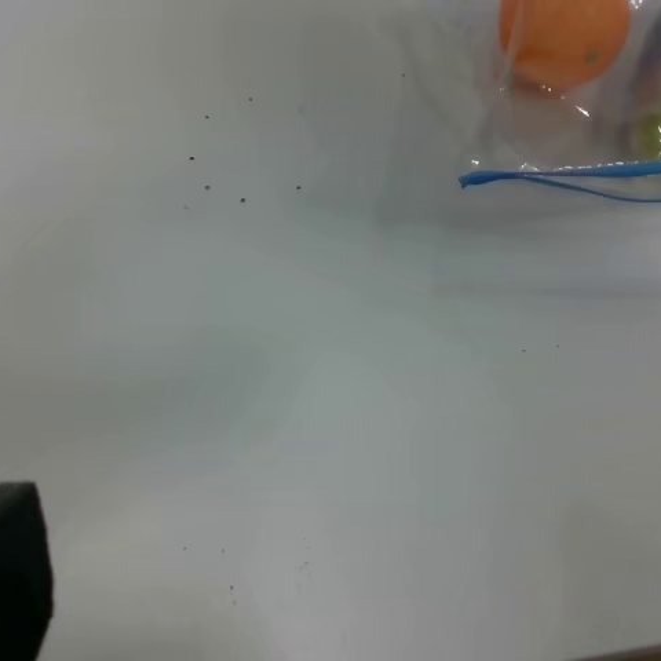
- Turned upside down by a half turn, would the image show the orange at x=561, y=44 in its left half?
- Yes.
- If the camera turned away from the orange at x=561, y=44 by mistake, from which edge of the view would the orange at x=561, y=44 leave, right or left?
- Right.
